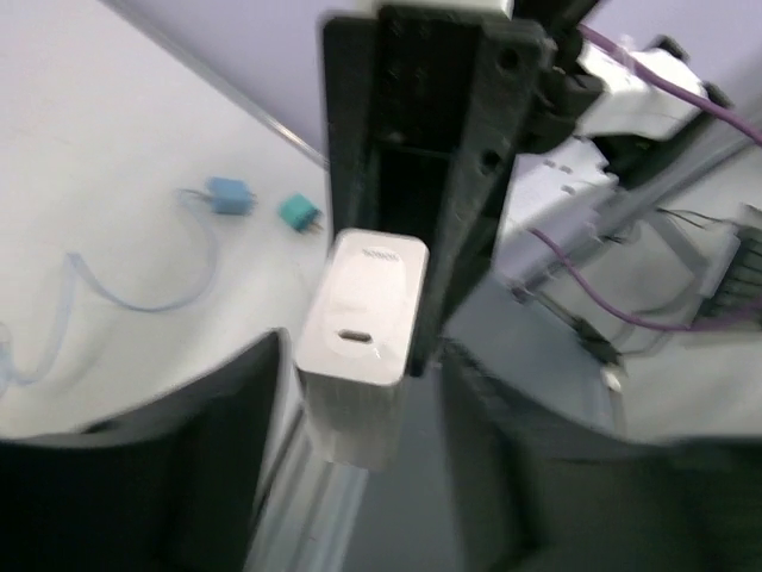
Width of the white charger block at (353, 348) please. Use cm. Looks like 2.9 cm.
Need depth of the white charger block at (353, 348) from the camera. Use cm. Estimated at 12.3 cm.
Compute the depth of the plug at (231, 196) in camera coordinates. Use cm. It's roughly 57.7 cm from the lens.
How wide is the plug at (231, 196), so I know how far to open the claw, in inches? 2.0 in
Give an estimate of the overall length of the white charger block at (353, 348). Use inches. Estimated 3.0 in.
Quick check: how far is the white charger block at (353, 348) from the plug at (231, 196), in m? Around 0.504 m, point to point.
